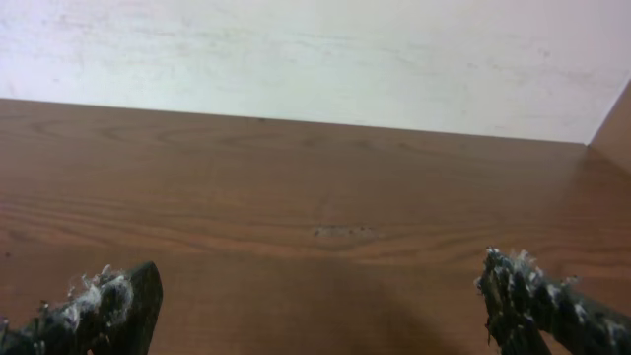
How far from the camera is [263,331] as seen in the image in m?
0.256

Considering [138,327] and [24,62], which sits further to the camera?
[24,62]

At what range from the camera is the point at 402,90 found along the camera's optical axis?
0.583 m

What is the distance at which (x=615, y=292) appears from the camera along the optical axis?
321 mm

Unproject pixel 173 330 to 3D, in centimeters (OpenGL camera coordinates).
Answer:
(-11.0, -12.2, -25.0)

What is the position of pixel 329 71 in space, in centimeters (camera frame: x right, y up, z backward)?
(3.0, 18.6, -56.8)

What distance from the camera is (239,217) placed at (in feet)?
1.210

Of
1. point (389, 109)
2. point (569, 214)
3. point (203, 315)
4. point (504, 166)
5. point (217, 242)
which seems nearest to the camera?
point (203, 315)

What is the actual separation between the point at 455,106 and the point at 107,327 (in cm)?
63.6

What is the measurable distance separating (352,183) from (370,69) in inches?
9.28

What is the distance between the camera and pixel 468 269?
0.330 m

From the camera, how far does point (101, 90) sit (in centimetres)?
58.9

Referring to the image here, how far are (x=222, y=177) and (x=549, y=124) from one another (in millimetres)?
618

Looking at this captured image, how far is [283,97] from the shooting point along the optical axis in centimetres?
59.3

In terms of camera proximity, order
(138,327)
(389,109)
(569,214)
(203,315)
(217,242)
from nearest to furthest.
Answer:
(138,327), (203,315), (217,242), (569,214), (389,109)

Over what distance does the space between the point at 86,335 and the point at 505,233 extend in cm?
42.6

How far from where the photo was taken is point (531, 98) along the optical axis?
588mm

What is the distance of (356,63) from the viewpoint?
561 mm

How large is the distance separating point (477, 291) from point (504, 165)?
0.306 m

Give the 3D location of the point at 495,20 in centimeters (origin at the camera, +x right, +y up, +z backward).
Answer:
(30.2, 25.7, -52.3)

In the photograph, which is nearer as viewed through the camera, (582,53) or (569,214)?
(569,214)

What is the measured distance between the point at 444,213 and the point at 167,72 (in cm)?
51.5

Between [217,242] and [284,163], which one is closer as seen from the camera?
[217,242]
